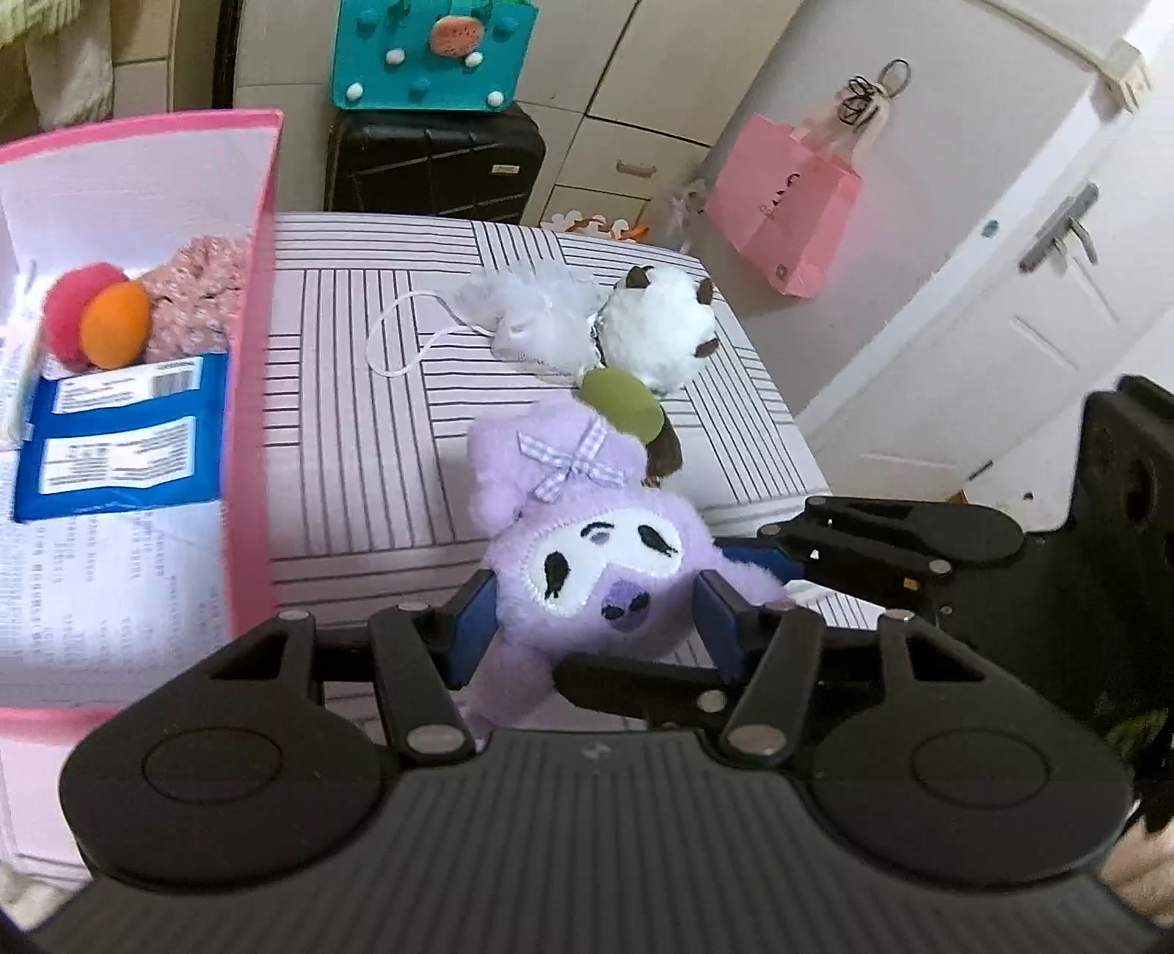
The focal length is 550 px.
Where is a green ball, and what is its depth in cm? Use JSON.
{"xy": [613, 392], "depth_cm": 31.5}
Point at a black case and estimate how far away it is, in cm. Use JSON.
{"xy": [413, 164], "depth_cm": 74.2}
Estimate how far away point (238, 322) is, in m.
0.142
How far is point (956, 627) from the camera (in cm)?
12.0
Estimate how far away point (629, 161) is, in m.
1.132
